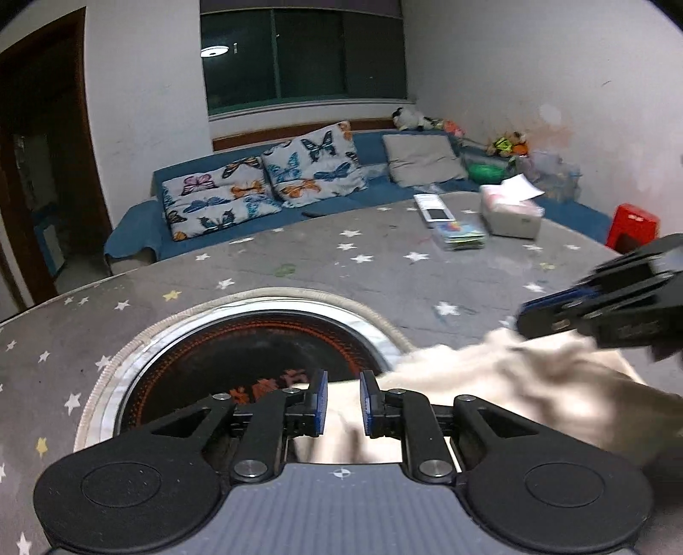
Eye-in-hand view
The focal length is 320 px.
[request] Give a pixel on the grey star-print table, and its distance along the optical axis in cm. It may not be in the frame, in which case answer "none".
[reply] (384,273), 37.2cm
[request] Find a round dark inset and give the pixel. It may not be in the frame, in which case answer "none".
[reply] (239,354)
